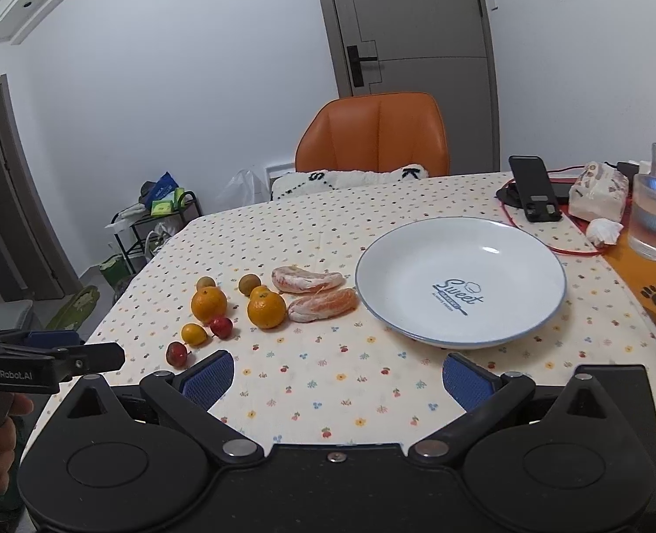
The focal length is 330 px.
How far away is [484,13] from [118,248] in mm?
2807

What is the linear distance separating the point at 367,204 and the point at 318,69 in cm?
139.1

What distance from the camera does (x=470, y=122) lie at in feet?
5.319

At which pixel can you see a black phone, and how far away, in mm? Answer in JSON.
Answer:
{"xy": [535, 188], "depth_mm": 421}

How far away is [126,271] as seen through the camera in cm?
202.2

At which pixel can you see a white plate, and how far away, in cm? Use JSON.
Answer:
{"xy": [396, 275], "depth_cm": 35.0}

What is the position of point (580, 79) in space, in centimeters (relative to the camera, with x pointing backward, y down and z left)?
(-74.0, -66.9, -87.2)

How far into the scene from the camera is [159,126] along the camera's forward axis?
1747 mm

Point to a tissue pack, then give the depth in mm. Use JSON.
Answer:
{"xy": [597, 192], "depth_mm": 346}

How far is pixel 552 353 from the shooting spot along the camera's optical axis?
0.226 meters

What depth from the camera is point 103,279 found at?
90.95 inches

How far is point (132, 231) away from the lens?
2.046 metres

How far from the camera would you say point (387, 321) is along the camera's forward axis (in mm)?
255

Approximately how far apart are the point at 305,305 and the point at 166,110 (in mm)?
1963

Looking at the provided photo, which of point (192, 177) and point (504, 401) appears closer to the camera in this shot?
point (504, 401)

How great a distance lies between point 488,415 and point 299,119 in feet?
6.163

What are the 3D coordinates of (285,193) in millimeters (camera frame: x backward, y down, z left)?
(-948, -217, 127)

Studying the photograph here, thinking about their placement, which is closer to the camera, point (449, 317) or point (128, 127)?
point (449, 317)

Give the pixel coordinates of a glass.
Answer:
[651, 214]

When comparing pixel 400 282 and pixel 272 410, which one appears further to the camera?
pixel 400 282

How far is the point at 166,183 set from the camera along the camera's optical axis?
73.82 inches
